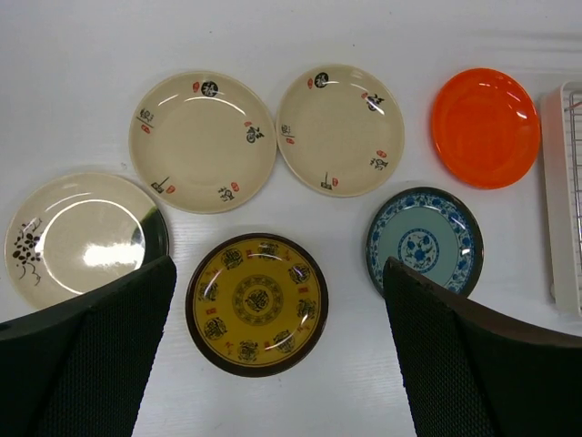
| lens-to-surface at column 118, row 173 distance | 0.37 m. |
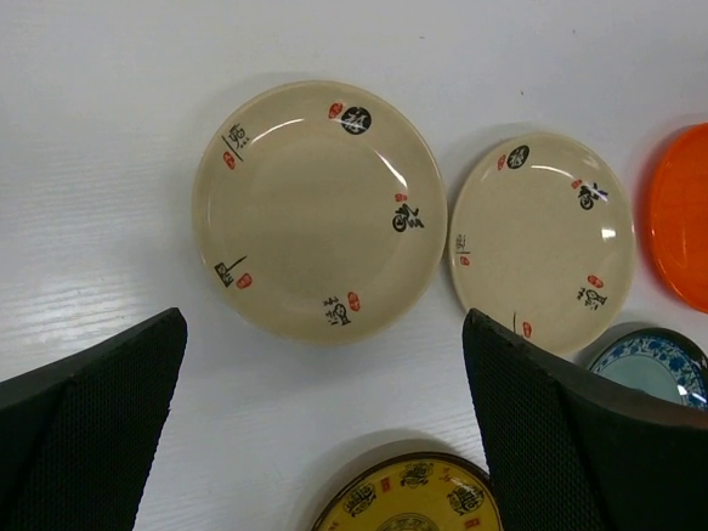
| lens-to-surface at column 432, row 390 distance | 0.31 m. |
